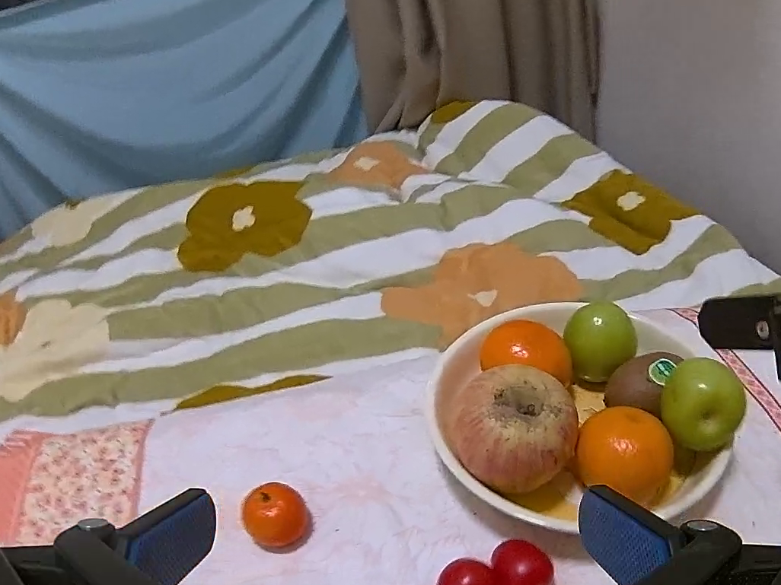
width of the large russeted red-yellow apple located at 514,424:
7 centimetres
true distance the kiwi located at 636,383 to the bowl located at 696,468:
7 centimetres
